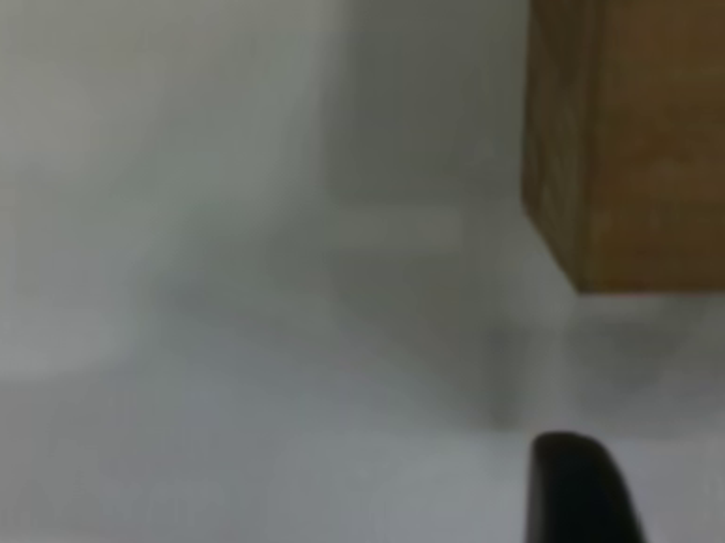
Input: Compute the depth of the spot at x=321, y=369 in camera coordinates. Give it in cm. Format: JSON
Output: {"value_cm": 14.5}
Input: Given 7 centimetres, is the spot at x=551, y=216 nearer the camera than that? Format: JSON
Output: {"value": false}
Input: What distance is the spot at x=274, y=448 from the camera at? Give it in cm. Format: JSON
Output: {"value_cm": 14.8}
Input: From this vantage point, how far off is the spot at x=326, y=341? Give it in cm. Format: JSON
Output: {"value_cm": 14.4}
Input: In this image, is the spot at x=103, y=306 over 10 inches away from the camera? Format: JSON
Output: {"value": false}
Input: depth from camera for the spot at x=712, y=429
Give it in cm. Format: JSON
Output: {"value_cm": 15.1}
